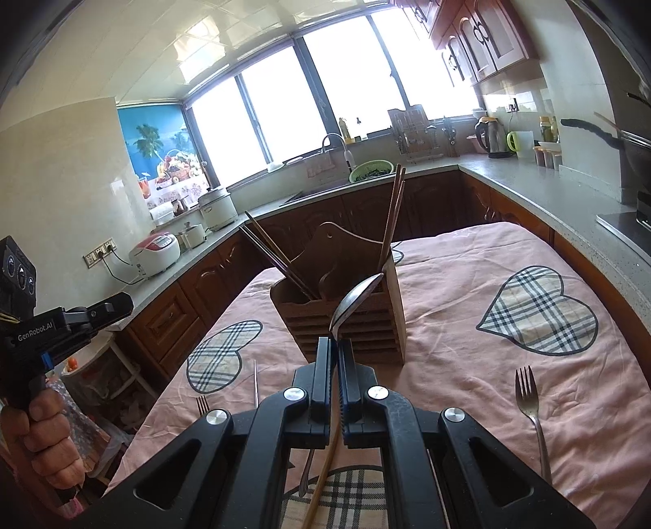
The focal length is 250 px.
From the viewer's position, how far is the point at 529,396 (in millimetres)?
176

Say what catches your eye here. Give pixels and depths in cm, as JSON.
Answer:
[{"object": "single chopstick", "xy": [255, 383], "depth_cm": 33.8}, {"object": "wooden utensil holder", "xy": [377, 313], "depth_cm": 26.4}]

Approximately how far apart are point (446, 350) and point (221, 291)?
1509 mm

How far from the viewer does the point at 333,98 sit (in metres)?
2.11

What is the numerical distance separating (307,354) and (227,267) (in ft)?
4.81

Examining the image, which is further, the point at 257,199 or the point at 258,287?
the point at 257,199

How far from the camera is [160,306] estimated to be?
41.15 inches

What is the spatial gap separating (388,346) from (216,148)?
3031 millimetres

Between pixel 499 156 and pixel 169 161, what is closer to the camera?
pixel 499 156

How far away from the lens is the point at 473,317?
1.014ft

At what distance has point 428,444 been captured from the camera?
0.06 m

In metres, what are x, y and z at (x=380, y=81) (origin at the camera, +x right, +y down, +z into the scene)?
(0.510, -2.008, 1.936)

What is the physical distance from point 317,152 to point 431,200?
4.736ft

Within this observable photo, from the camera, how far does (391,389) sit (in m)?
0.26

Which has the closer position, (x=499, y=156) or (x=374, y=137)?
(x=499, y=156)

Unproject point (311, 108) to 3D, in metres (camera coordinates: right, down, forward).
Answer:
(-0.203, -1.795, 2.202)

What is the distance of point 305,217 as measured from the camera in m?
1.77

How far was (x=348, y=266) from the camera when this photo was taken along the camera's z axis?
305 mm
